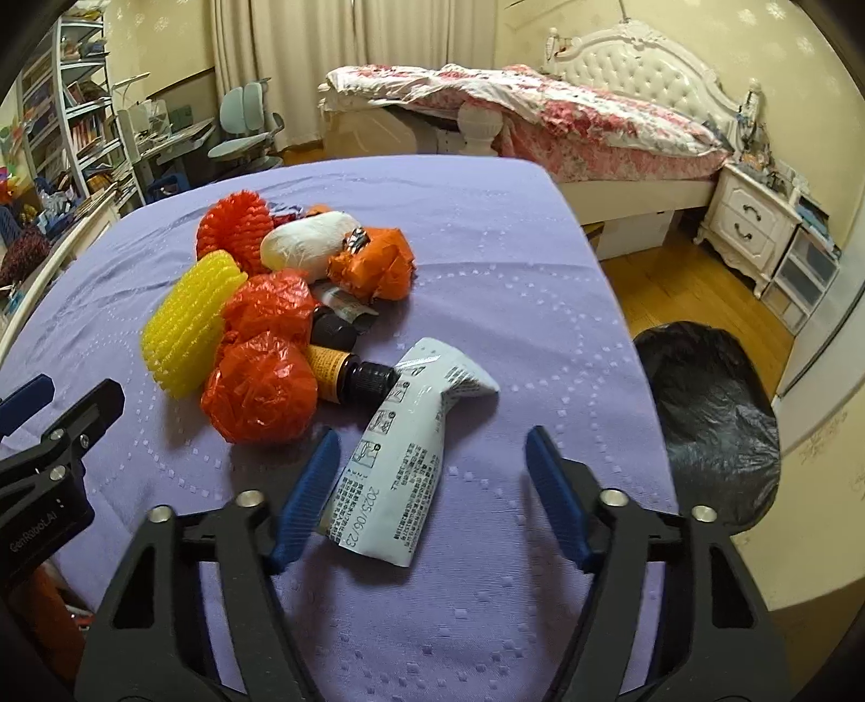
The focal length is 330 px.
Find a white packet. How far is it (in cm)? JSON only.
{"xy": [377, 510], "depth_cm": 10.1}
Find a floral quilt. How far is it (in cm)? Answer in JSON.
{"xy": [581, 133], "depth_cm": 65.9}
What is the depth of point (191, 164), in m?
1.826
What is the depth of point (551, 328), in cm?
17.8
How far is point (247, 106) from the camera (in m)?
1.598
